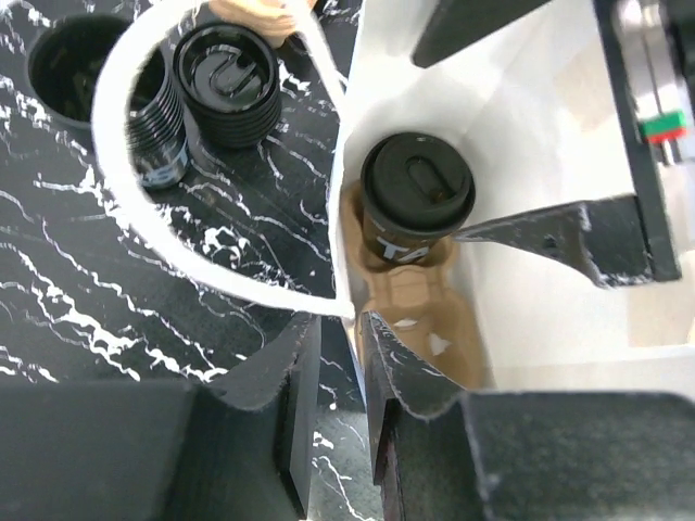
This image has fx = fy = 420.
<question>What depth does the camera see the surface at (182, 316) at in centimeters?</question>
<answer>Approximately 38.8 centimetres.</answer>
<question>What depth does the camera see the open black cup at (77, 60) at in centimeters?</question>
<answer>Approximately 30.9 centimetres.</answer>
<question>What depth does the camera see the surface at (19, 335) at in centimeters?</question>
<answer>Approximately 36.3 centimetres.</answer>
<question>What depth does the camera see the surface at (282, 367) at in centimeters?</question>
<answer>Approximately 9.0 centimetres.</answer>
